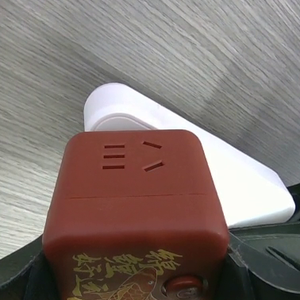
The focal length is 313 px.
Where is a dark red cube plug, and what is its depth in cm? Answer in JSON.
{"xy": [132, 221], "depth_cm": 9.2}
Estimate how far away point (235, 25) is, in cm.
19.8
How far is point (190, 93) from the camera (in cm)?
20.6
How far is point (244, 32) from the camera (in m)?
0.20
